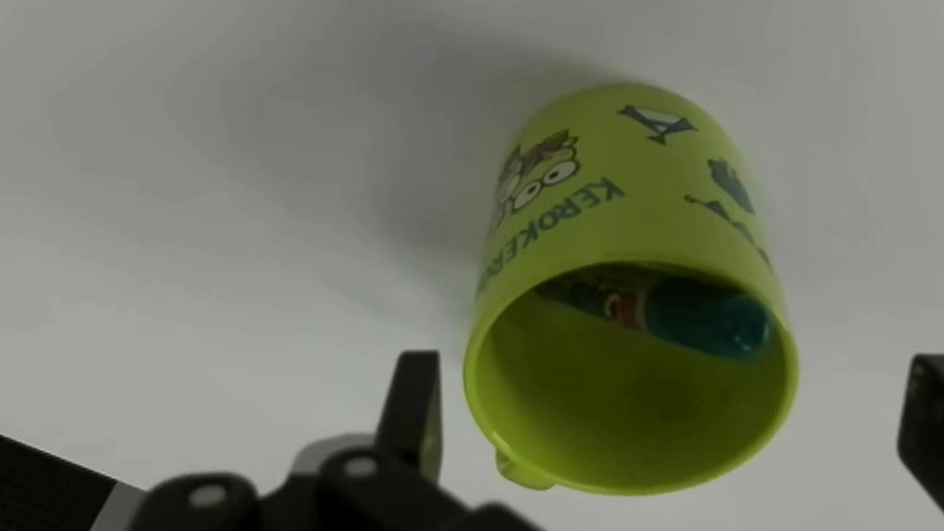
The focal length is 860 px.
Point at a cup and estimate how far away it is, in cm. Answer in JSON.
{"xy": [634, 196], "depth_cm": 21.3}
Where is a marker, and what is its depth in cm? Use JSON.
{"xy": [705, 317], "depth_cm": 19.8}
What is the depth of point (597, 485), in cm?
24.0
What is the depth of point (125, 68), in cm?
27.8
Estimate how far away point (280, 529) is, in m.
0.111
